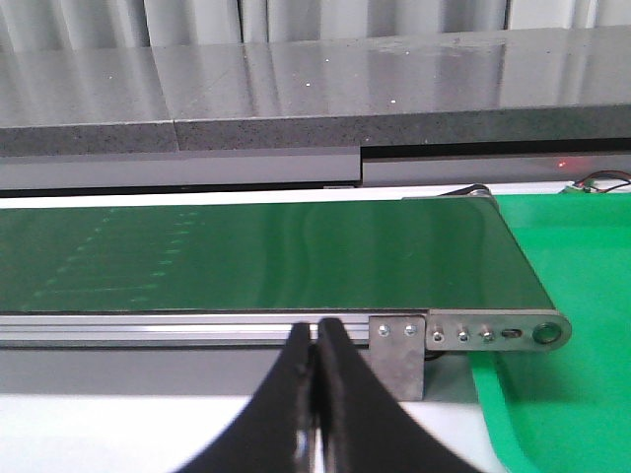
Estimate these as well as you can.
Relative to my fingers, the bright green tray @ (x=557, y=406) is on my right.
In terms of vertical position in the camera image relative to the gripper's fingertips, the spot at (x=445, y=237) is further up.
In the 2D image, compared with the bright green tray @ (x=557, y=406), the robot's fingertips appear higher.
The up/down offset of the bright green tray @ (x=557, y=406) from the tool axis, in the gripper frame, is 14.1 cm down.
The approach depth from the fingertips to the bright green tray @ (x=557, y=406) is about 14.8 cm.
